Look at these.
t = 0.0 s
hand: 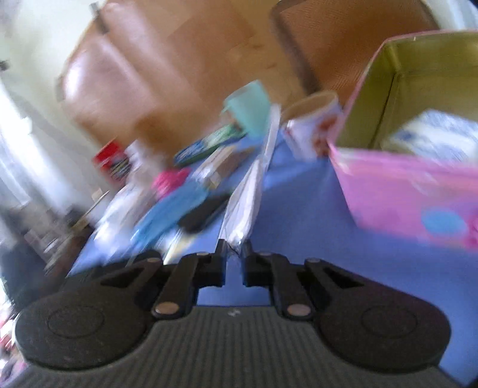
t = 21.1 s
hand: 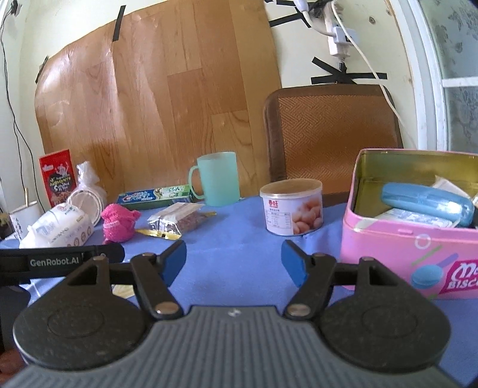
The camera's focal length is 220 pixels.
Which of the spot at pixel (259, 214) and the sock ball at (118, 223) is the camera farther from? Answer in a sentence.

Of the spot at pixel (259, 214) and the sock ball at (118, 223), the one sitting further away is the spot at pixel (259, 214).

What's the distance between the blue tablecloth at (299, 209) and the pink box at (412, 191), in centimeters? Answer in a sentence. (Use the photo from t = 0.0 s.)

The direct distance between the blue tablecloth at (299, 209) and the pink box at (412, 191) works out to 11.8 cm.

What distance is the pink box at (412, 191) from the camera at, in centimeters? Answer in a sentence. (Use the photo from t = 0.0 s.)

The image puts the pink box at (412, 191) at a depth of 8.9 cm.

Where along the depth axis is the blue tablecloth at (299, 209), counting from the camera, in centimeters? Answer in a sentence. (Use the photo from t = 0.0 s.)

Along the camera's viewing axis, the blue tablecloth at (299, 209) is 20.1 cm out.

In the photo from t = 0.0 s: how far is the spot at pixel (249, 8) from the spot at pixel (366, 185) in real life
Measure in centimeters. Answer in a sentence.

Taking depth into account, the spot at pixel (366, 185) and the spot at pixel (249, 8) are 44.9 cm apart.

